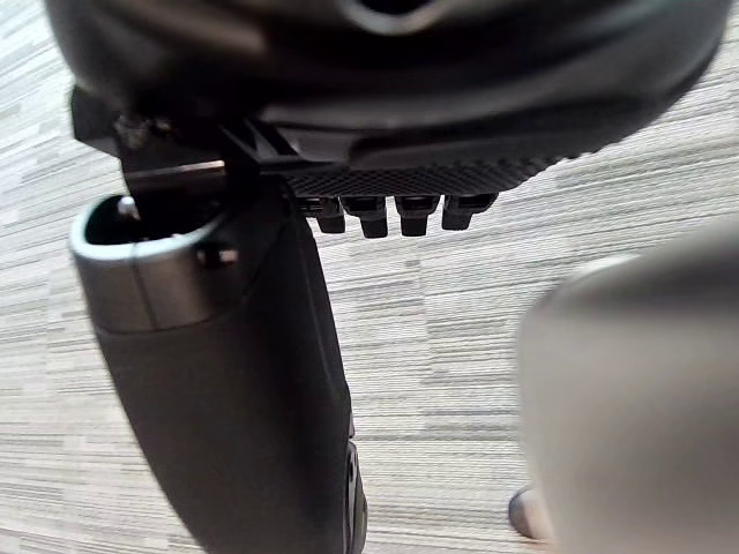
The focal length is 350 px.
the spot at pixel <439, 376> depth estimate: 59.6cm.
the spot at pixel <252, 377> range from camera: 5.1cm.
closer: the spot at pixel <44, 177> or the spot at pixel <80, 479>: The spot at pixel <80, 479>.
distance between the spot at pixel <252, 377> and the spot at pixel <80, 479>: 109.8cm.
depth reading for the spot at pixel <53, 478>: 81.7cm.
